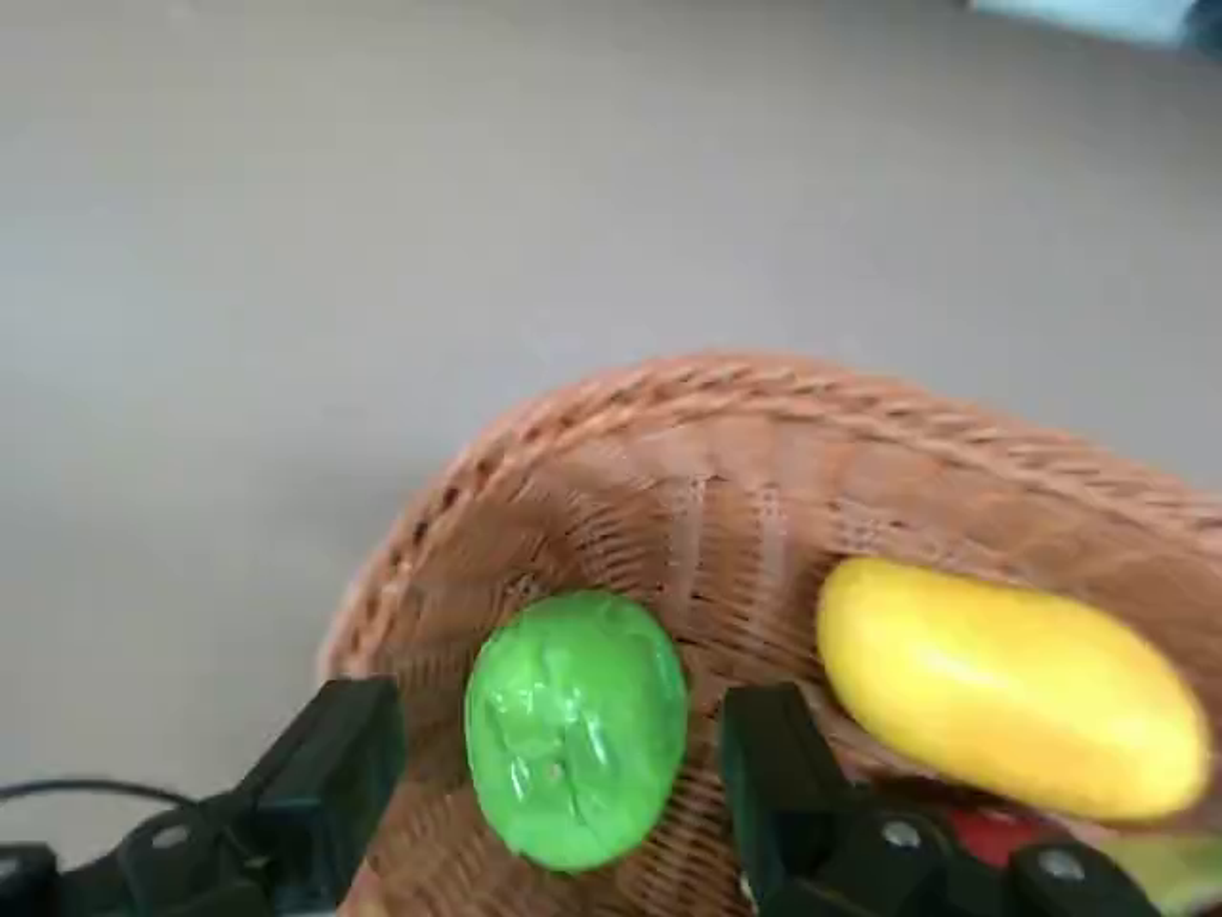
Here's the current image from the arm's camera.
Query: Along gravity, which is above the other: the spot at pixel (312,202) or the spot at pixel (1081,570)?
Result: the spot at pixel (1081,570)
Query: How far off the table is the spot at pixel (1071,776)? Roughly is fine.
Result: approx. 7 cm
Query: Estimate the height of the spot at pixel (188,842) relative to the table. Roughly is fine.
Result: approx. 20 cm
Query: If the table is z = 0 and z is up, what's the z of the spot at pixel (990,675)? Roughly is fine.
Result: approx. 7 cm
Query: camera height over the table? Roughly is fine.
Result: approx. 28 cm
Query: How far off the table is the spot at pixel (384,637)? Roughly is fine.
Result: approx. 7 cm
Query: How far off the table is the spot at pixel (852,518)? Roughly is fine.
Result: approx. 2 cm
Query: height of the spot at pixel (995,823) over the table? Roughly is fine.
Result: approx. 6 cm
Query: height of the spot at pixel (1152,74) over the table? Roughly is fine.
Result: approx. 0 cm
